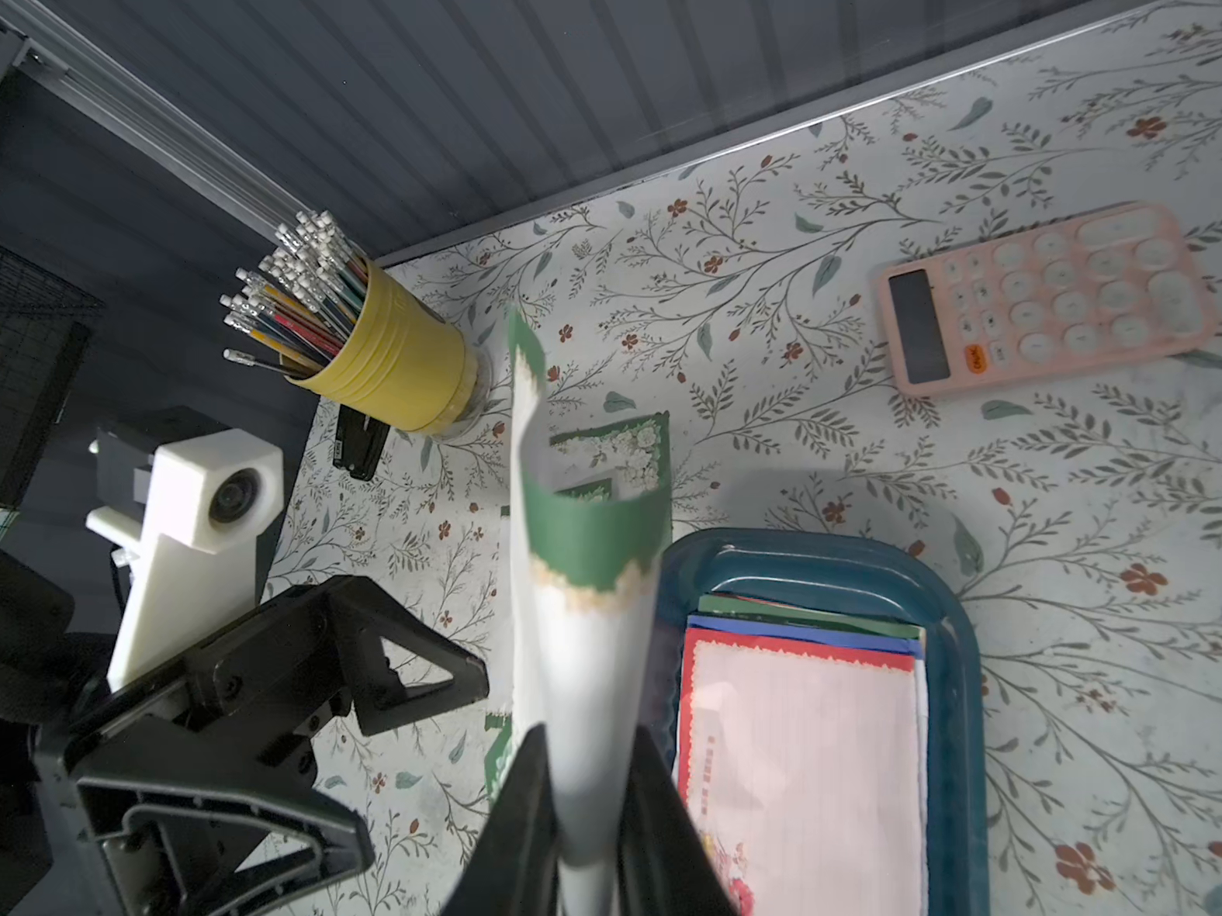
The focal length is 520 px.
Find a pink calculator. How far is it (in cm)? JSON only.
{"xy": [1061, 298], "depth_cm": 29.2}
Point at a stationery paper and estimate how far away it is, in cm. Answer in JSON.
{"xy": [797, 734], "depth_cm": 29.3}
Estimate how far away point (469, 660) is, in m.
0.215
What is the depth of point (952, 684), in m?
0.255
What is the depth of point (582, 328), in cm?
49.3
